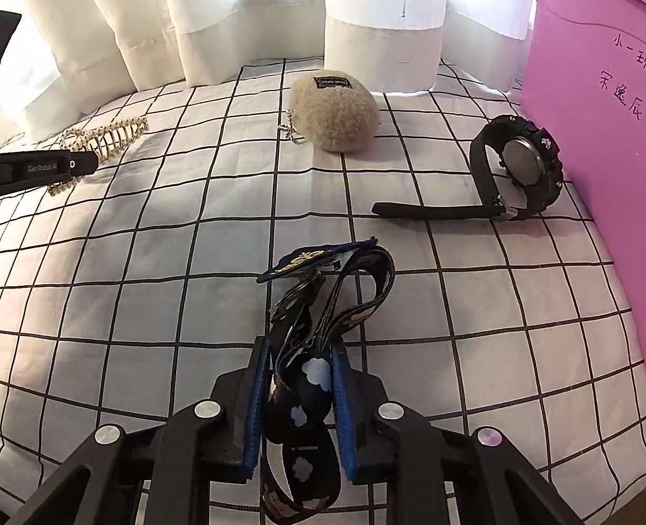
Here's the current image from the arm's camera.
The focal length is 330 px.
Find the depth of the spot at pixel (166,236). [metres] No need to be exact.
The depth is 0.19 metres.
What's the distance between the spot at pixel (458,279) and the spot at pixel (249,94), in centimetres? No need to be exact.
It comes to 24 centimetres.
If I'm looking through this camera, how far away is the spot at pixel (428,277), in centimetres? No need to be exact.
Close to 17 centimetres.
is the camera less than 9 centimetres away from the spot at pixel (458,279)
nope
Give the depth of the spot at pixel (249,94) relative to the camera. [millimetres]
The camera is 274 millimetres from the spot at pixel (249,94).
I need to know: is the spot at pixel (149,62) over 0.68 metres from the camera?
nope
